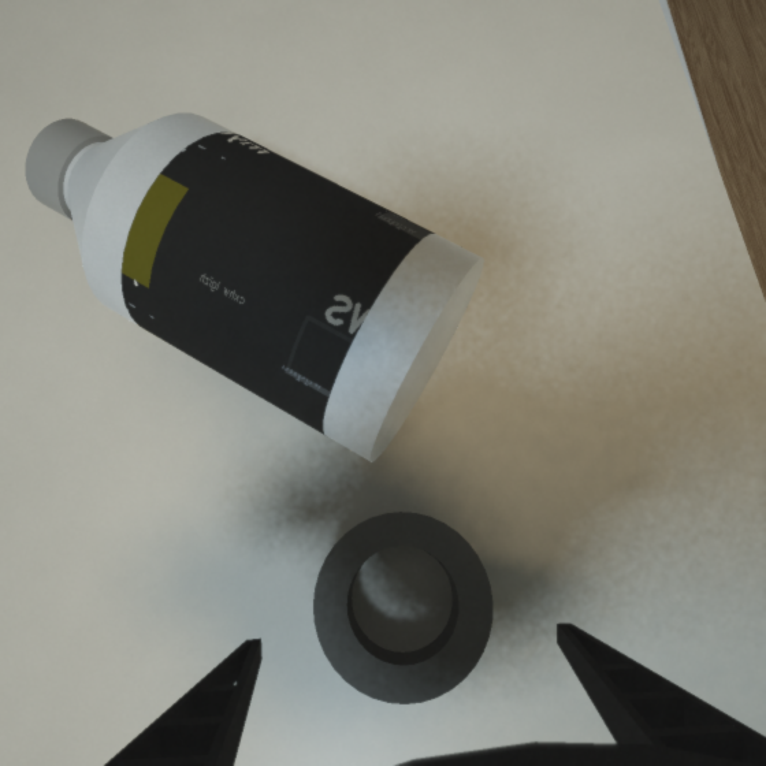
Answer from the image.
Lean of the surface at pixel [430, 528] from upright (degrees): 90
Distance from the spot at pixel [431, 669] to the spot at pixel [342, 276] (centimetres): 11.0
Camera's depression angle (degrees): 74
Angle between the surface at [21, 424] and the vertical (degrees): 90
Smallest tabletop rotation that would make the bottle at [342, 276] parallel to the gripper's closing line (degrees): 33
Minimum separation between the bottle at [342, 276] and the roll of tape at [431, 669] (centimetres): 1.6
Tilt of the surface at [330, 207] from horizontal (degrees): 27
